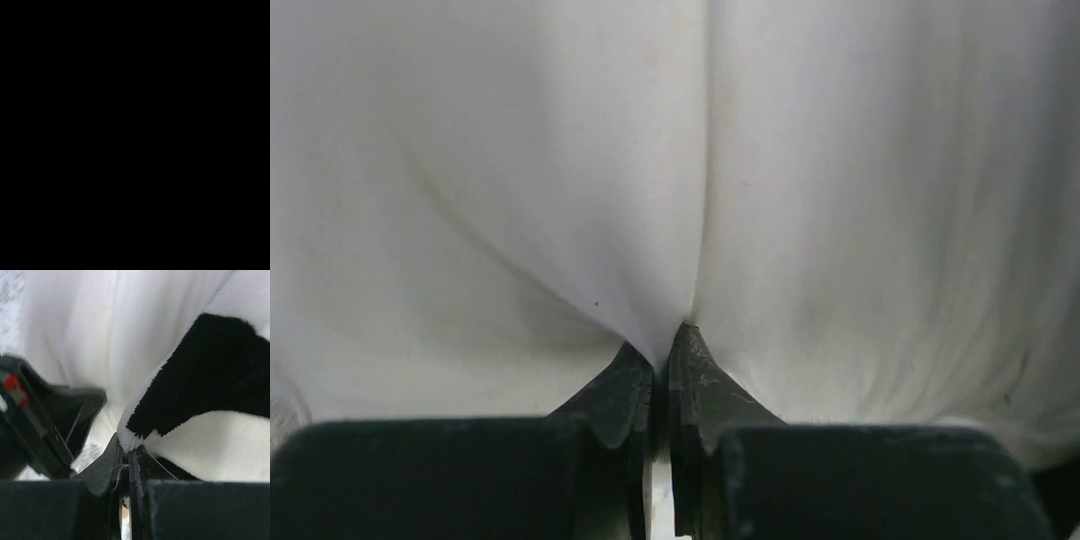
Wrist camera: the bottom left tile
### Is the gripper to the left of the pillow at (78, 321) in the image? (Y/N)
N

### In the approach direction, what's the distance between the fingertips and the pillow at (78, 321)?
133 millimeters

